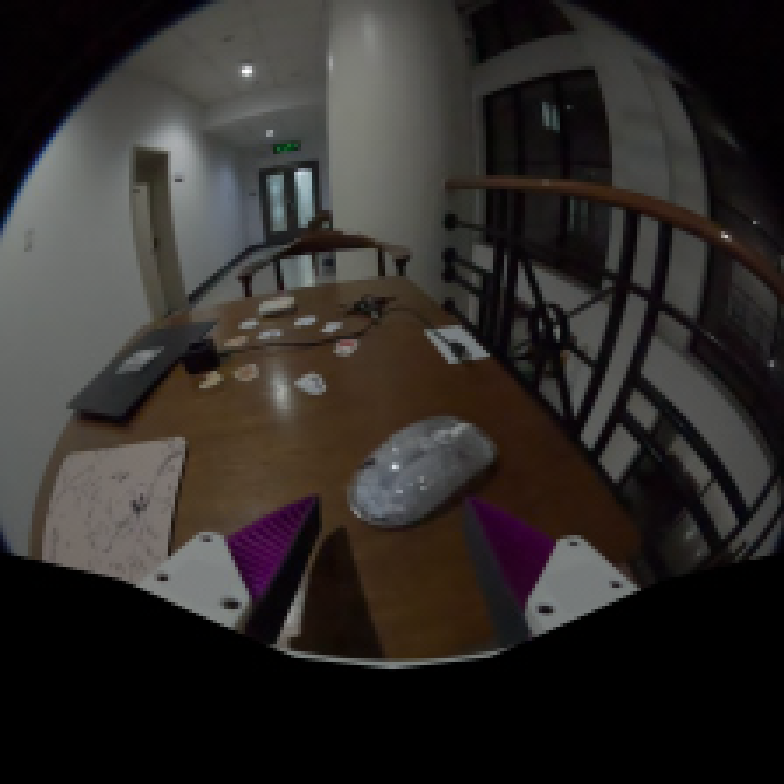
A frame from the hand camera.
Query: If pixel size alone were used to judge real size, would that method overestimate or underestimate the doorway at pixel x=288, y=194 relative to the thick white pillar at pixel x=379, y=166?
Result: underestimate
Query: If pixels are streamed from the bottom row upward, does the translucent grey mouse at pixel x=425, y=460 arrive after the doorway at pixel x=288, y=194?
Result: no
Query: To crop the brown wooden top rail at pixel x=477, y=183 out of this picture while leaving the doorway at pixel x=288, y=194 in, which edge, left or right, should the crop come from?
Result: right
Query: To bring the camera into contact with one of the thick white pillar at pixel x=379, y=166 or the doorway at pixel x=288, y=194, which needs more travel?
Result: the doorway
Query: If pixel size alone were used to judge real size, would that method underestimate or overestimate the translucent grey mouse at pixel x=425, y=460 relative to the brown wooden top rail at pixel x=477, y=183?
Result: overestimate
Query: Would the brown wooden top rail at pixel x=477, y=183 lead if the brown wooden top rail at pixel x=477, y=183 and the translucent grey mouse at pixel x=425, y=460 got reeled in toward the camera together?
Result: no
